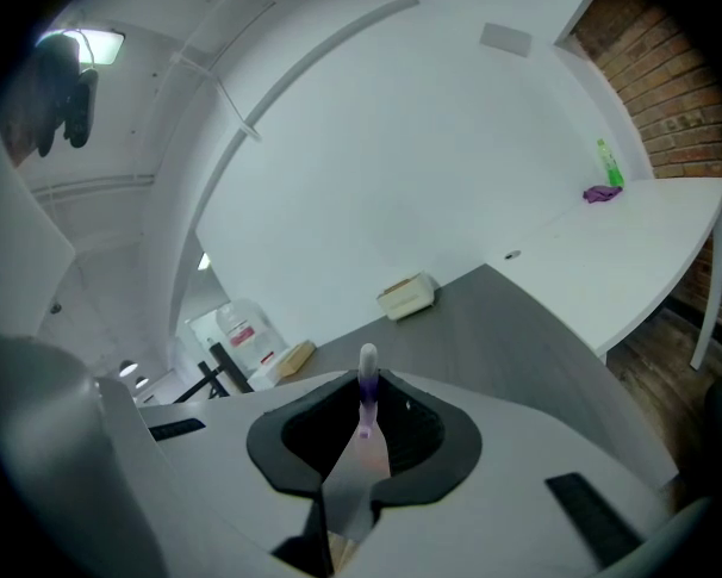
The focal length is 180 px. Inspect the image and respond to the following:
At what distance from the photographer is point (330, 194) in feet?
2.325

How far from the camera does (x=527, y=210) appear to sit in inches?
19.22

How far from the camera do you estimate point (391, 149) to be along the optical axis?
22.60 inches

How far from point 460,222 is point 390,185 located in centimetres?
30.2

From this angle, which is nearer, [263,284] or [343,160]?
[343,160]

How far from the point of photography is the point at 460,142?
1.599 ft

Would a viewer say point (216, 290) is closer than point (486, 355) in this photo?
No

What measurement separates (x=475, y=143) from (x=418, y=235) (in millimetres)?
416

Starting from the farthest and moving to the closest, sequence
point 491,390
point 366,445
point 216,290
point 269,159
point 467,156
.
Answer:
1. point 216,290
2. point 269,159
3. point 467,156
4. point 366,445
5. point 491,390

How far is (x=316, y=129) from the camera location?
0.620 m

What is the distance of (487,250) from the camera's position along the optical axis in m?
0.595

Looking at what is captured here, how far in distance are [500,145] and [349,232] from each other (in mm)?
691

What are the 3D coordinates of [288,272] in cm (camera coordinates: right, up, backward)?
(-37.5, 8.5, -89.9)

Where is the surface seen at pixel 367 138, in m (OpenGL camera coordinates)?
(0.022, 0.590, -0.582)

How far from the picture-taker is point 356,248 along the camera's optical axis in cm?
75.5

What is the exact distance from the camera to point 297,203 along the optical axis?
0.765 metres

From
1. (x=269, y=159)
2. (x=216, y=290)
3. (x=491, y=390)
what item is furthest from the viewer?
(x=216, y=290)

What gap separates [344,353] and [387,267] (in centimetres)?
39.5

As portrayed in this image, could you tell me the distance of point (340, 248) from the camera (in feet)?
2.548

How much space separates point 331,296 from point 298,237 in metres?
0.325

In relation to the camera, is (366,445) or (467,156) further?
(467,156)

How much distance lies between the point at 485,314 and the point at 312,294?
29.58 inches

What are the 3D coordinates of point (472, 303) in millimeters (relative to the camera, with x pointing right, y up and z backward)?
(319, -43, -465)
